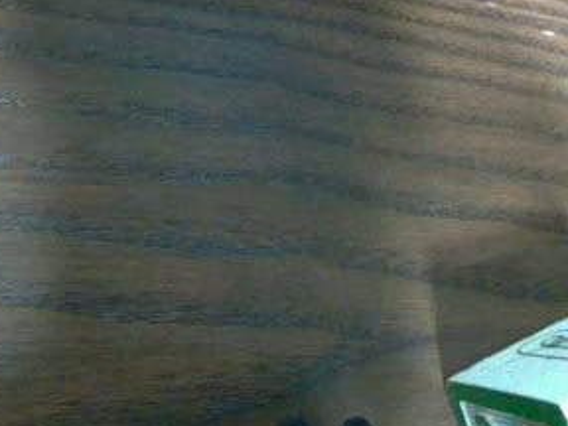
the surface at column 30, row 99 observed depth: 0.09 m.
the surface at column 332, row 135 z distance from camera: 0.11 m.
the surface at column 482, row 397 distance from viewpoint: 0.10 m.
